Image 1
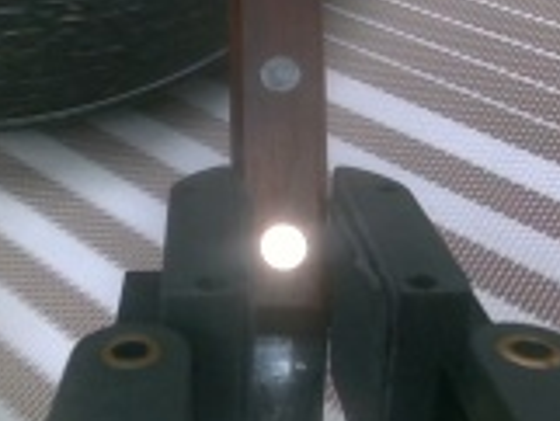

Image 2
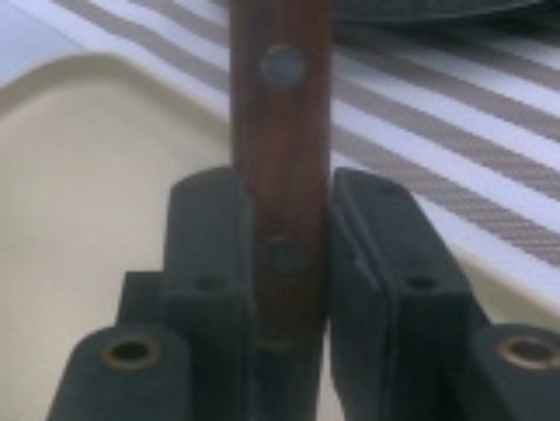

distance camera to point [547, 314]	19.1 centimetres
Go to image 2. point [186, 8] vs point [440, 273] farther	point [186, 8]
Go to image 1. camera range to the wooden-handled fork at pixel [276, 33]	9.8 centimetres
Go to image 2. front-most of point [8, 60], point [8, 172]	point [8, 172]
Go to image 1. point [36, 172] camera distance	22.2 centimetres
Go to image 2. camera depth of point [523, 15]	30.0 centimetres
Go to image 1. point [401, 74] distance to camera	23.2 centimetres
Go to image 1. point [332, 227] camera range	9.2 centimetres
